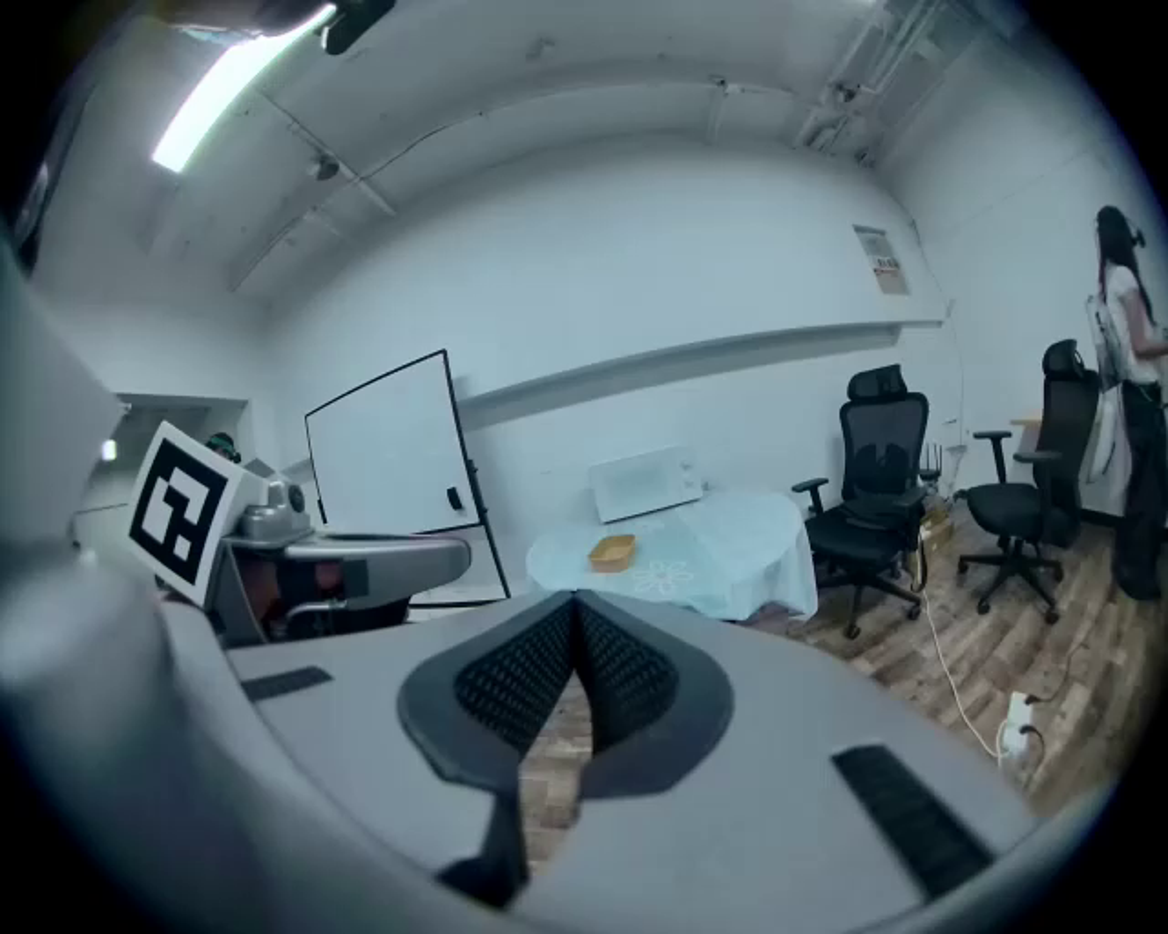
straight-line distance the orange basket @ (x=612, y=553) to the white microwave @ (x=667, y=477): 437 millimetres
